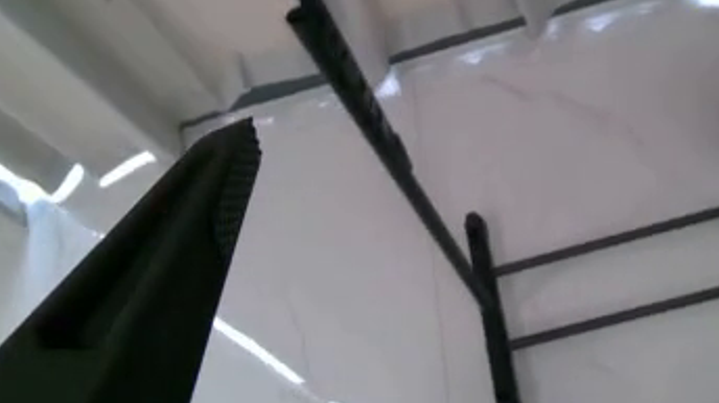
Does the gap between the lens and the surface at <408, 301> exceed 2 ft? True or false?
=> true
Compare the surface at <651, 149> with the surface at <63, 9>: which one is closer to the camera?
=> the surface at <651, 149>
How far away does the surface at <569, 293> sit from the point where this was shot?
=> 3.8 ft
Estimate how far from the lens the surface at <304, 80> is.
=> 5.4 ft
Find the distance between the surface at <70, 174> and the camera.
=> 5.8 ft
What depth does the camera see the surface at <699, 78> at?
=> 4.2 ft
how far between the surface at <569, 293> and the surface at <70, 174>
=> 4.1 ft
